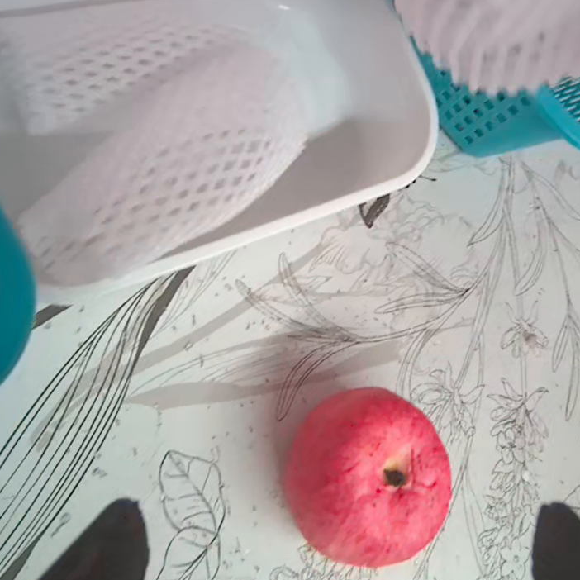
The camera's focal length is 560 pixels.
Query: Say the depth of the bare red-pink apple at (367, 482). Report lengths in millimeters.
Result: It's roughly 232 mm from the lens.
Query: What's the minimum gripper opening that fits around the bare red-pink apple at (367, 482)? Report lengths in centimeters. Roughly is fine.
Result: 7 cm or so.
